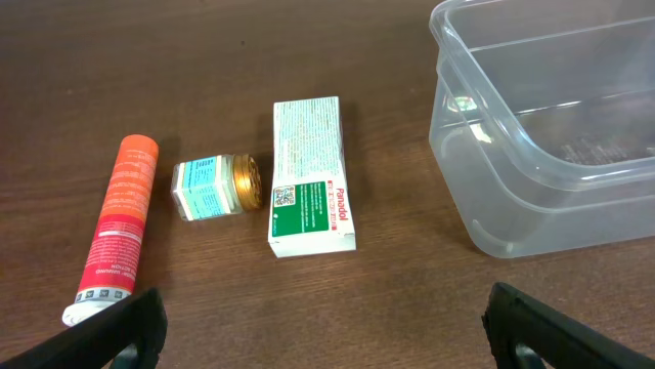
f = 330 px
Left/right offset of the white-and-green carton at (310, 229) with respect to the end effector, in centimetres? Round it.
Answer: Roughly 1 cm left for the white-and-green carton.
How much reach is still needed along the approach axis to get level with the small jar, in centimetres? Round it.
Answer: The small jar is 12 cm ahead.
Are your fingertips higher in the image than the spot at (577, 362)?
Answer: Yes.
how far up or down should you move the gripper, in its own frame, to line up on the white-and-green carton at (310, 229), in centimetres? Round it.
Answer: The gripper should go 4 cm down.
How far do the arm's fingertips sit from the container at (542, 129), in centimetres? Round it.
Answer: 24 cm from the fingertips.
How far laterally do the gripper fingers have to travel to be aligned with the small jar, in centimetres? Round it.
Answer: Looks like 7 cm left.
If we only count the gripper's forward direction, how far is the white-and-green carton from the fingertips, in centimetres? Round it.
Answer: 9 cm in the pointing direction.
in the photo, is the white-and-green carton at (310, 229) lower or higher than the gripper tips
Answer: In the photo, the white-and-green carton at (310, 229) appears higher than the gripper tips.
